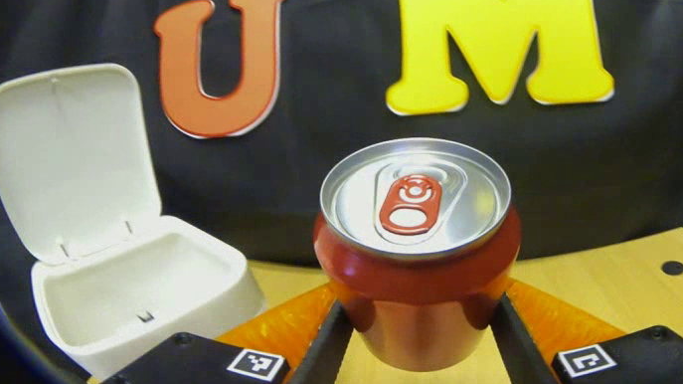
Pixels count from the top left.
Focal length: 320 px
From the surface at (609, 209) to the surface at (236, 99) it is 680 mm.
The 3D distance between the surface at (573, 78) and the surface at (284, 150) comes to 456 mm.
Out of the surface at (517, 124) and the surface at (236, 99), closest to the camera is the surface at (517, 124).
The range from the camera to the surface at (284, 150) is 495 mm.
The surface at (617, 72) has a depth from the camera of 309 mm.
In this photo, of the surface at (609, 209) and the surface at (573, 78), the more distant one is the surface at (609, 209).
